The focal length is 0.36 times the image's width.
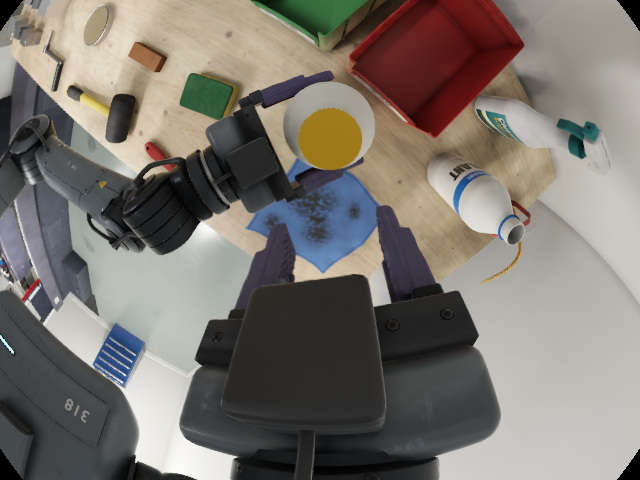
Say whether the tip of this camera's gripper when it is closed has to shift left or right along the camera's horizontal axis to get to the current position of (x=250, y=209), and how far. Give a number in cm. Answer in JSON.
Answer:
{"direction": "left", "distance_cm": 7.5}

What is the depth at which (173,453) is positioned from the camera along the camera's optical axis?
1.820 m

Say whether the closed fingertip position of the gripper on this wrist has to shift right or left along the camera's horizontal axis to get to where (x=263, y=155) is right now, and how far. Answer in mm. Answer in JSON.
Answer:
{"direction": "left", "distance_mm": 55}

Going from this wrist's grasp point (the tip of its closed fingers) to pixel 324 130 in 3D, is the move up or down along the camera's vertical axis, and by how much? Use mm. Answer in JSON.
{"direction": "up", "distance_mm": 57}

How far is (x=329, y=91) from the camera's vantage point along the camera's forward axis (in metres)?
0.153

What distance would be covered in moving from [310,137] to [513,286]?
2.449 feet

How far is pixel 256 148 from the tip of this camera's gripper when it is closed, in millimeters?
91

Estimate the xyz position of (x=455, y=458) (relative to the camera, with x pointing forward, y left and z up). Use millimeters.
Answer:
(334, -361, -583)

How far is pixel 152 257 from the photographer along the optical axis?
5.877 feet

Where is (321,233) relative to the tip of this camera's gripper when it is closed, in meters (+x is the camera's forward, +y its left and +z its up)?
(0.331, 0.006, 0.008)

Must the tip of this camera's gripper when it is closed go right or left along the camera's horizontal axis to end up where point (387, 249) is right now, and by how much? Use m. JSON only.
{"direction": "right", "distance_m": 0.024}

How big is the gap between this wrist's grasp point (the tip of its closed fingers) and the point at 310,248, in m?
0.358

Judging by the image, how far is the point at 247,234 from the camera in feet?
1.644

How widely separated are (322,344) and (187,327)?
314.5 cm

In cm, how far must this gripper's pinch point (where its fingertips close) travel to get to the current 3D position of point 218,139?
12.7

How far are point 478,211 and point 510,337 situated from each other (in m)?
0.490

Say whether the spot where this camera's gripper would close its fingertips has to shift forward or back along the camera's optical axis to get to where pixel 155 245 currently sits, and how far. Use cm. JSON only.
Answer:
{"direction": "forward", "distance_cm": 2.8}

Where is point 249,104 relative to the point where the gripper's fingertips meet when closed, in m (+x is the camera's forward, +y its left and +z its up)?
(0.019, 0.073, 0.117)

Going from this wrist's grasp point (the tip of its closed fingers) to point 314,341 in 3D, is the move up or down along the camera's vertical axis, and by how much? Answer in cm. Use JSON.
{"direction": "down", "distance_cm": 2.6}

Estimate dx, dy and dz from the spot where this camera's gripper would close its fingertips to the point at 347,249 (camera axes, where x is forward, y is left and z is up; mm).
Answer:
(354, -52, -27)
